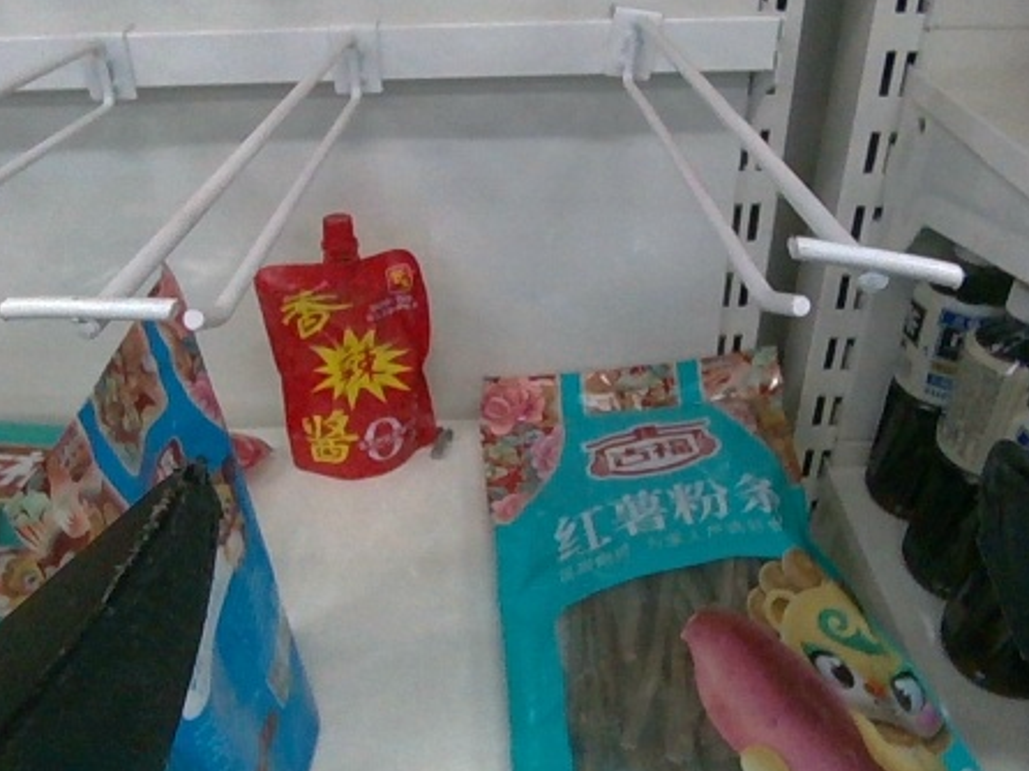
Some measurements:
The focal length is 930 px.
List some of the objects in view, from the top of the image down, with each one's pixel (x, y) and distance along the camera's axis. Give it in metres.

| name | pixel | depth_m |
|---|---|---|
| dark glass bottle | [937, 322] | 0.554 |
| red spout pouch | [349, 333] | 0.553 |

